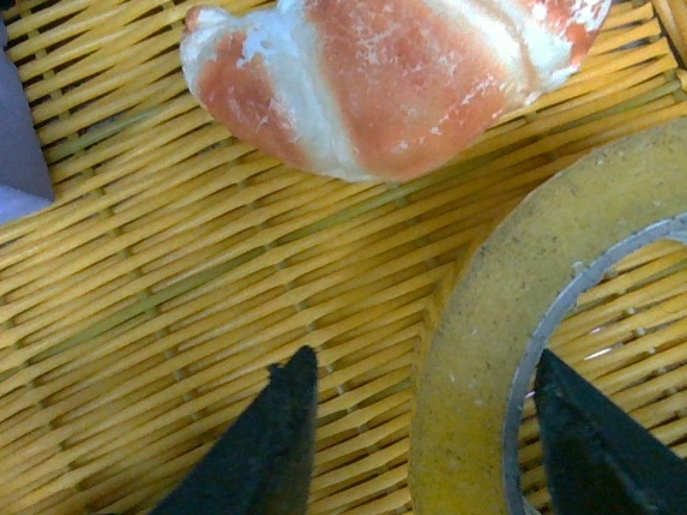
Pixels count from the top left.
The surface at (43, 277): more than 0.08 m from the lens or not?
yes

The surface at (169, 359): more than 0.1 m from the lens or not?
yes

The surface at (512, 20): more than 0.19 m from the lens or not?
no

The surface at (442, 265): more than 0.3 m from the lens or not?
no

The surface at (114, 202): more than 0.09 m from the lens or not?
yes

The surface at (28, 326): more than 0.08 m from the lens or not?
yes

